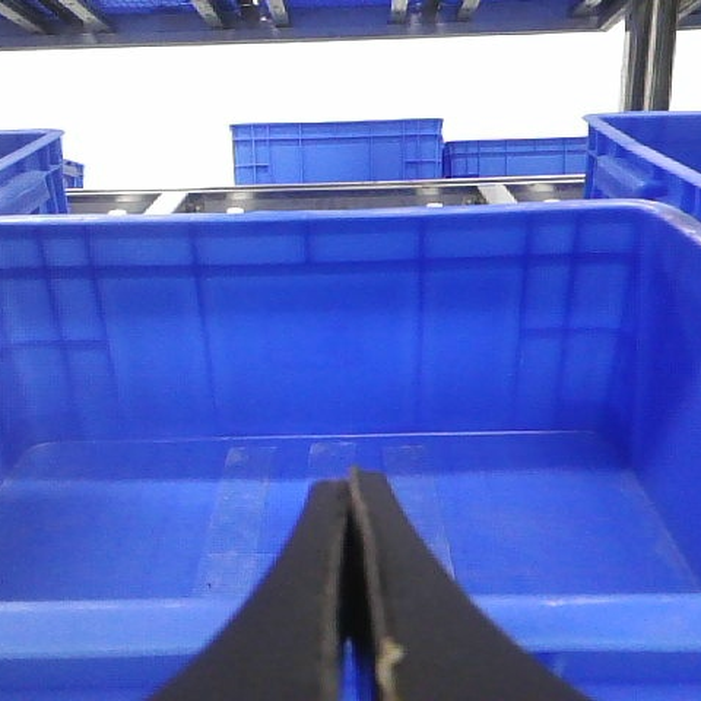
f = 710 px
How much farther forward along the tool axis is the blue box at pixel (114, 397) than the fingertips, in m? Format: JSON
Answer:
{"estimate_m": 0.329}
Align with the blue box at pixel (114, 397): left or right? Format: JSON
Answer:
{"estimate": "left"}
